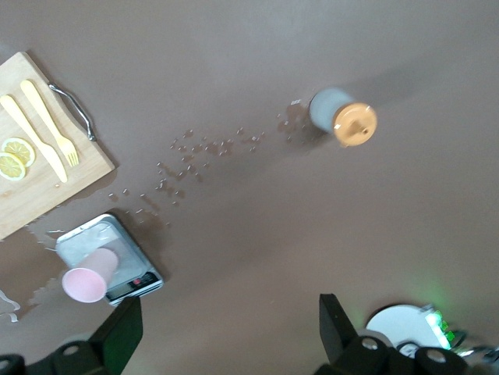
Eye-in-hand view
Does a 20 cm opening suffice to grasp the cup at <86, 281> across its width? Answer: yes
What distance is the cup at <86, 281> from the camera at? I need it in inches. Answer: I'd say 21.2 in.
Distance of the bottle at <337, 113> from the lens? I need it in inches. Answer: Maybe 15.3 in.
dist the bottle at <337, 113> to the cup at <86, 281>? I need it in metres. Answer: About 0.507 m.
